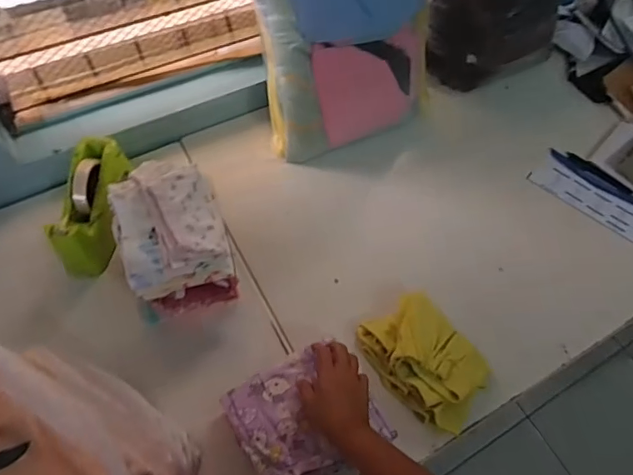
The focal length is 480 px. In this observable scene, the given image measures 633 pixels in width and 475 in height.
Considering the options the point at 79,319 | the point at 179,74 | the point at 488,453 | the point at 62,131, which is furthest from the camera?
the point at 488,453

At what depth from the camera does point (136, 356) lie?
737 millimetres

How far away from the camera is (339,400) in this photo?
54.7 centimetres

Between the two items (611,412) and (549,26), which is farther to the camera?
(611,412)

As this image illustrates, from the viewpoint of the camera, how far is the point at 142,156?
0.886 metres

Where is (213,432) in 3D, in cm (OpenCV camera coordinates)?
(-14.4, 27.4, 67.5)

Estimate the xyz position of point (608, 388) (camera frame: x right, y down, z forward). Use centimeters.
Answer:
(84.4, 43.7, 134.6)

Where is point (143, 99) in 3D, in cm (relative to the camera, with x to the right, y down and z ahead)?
(-32.0, -25.6, 89.3)

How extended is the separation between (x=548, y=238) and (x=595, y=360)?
2.516 feet

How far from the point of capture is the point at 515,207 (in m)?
0.849

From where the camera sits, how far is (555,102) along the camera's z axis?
977 millimetres

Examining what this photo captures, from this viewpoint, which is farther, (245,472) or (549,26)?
(549,26)

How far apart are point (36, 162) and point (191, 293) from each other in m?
0.387

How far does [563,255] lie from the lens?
79.8 cm

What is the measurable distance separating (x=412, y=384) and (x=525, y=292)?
0.882 feet

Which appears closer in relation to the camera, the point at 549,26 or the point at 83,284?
the point at 83,284

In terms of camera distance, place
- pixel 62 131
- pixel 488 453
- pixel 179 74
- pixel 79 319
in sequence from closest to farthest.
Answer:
pixel 79 319, pixel 62 131, pixel 179 74, pixel 488 453

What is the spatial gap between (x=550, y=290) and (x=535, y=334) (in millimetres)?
82

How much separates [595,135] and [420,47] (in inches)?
15.94

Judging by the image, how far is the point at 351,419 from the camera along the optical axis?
1.743ft

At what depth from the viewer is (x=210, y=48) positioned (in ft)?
3.128

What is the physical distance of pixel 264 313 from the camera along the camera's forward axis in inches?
29.17

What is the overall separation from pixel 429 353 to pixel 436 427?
99 millimetres
